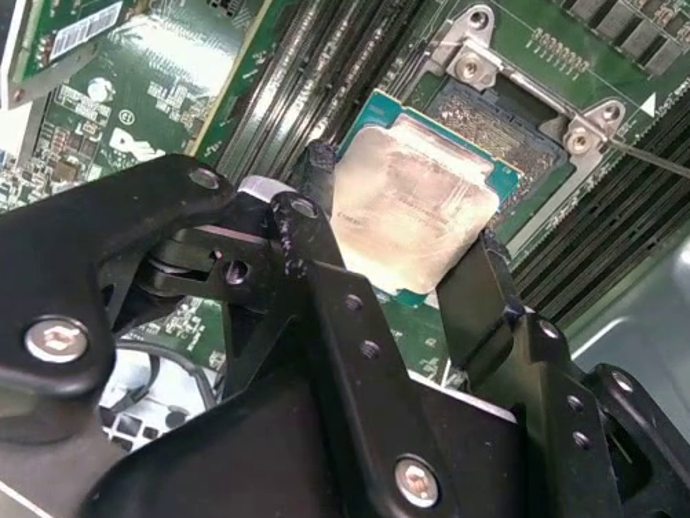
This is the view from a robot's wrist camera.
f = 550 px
What distance separates the point at (400, 54) from the camera in millimetres?
Answer: About 170 mm from the camera.
What distance separates the socket at pixel (515, 127) from the camera in millimetres?
Answer: About 180 mm from the camera.
What distance separates the chip at pixel (412, 203) from the camera in millimetres?
Answer: About 145 mm from the camera.
What distance separates the point at (485, 174) from the camera in millimetres?
Answer: About 140 mm from the camera.
